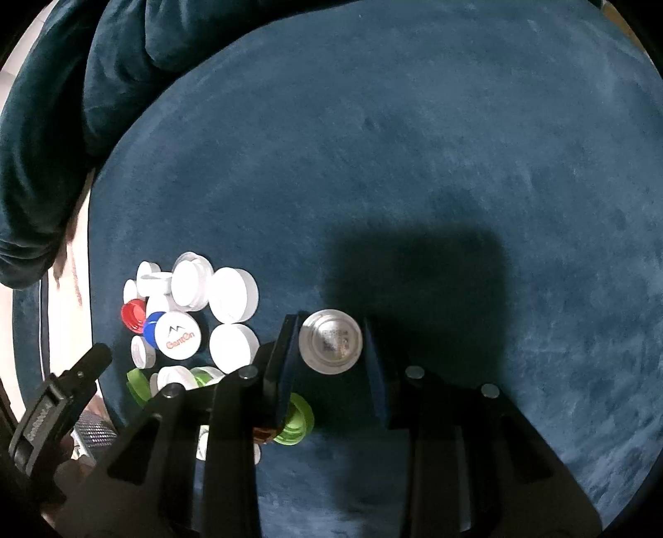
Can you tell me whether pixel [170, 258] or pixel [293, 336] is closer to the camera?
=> pixel [293, 336]
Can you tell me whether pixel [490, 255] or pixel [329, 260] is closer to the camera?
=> pixel [490, 255]
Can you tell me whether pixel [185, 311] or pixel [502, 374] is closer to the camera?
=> pixel [502, 374]
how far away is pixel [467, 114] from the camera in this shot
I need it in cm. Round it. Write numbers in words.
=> eleven centimetres
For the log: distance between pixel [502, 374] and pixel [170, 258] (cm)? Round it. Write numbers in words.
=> twenty-three centimetres
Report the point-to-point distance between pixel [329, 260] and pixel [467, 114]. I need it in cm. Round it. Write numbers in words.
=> twelve centimetres
